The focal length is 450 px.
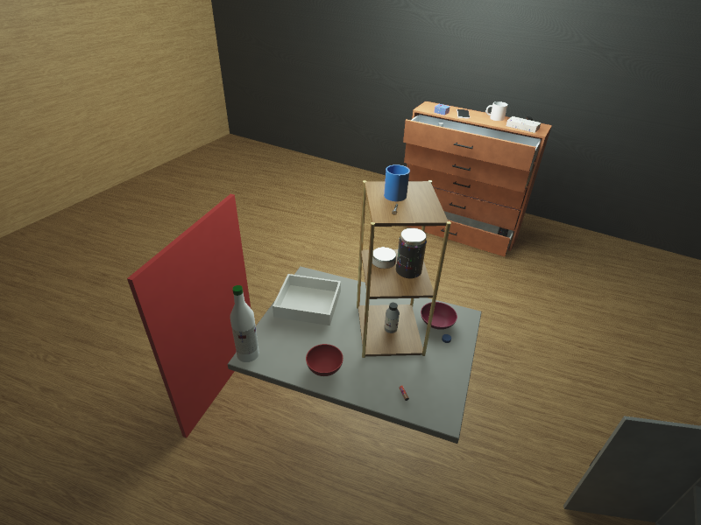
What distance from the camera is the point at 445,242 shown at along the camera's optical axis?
1276mm

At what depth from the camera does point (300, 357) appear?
1.548m

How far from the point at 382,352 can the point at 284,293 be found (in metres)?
0.476

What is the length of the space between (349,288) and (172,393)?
81.8 centimetres

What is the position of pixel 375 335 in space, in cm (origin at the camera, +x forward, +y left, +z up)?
(162.7, -9.1, -26.7)

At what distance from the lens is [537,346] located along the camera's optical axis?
8.024ft

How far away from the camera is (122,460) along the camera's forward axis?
6.108 ft

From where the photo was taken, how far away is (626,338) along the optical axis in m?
2.513

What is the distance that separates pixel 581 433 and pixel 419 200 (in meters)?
1.455

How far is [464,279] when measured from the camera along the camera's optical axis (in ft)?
9.493

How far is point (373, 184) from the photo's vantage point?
4.640 ft

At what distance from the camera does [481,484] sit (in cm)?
182.6

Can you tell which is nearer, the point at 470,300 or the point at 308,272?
the point at 308,272

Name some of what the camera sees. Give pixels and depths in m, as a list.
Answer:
- bin (308, 299): 1.783 m
- can (384, 257): 1.497 m
- mug (396, 183): 1.292 m
- bottle (244, 328): 1.427 m

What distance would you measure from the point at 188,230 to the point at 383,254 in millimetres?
726

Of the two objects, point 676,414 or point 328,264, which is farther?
point 328,264

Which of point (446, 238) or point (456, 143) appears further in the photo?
point (456, 143)

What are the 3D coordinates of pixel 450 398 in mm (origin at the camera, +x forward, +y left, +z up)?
(1430, -322, -438)
